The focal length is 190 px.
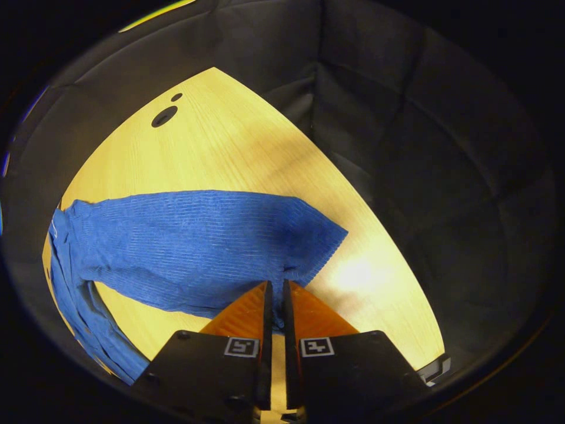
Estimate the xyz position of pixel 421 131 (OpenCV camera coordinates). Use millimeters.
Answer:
(297, -194, 283)

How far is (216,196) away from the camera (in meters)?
0.15

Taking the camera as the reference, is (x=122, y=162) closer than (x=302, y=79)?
Yes

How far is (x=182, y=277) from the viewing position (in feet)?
0.46

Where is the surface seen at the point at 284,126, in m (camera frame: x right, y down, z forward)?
(0.003, -0.098, 0.174)

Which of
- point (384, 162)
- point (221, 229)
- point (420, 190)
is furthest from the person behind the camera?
point (384, 162)

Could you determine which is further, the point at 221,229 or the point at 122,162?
the point at 122,162

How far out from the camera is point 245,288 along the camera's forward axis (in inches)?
5.31

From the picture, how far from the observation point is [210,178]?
169mm

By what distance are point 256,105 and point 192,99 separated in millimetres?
123

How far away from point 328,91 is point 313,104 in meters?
0.08

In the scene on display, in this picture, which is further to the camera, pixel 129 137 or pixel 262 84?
pixel 262 84

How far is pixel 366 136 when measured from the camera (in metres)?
0.43

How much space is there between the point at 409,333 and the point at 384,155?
451 mm

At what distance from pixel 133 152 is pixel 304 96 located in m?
0.51

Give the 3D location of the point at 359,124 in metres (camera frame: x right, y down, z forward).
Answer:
(0.206, -0.262, 0.419)

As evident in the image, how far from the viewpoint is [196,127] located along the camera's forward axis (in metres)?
0.19

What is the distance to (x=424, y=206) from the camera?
1.245 ft

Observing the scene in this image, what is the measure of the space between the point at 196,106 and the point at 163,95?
16.4cm

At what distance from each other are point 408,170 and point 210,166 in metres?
0.44

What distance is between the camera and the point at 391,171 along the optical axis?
427 millimetres

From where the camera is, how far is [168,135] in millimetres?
201

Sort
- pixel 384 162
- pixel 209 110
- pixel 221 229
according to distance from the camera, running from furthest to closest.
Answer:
pixel 384 162, pixel 209 110, pixel 221 229
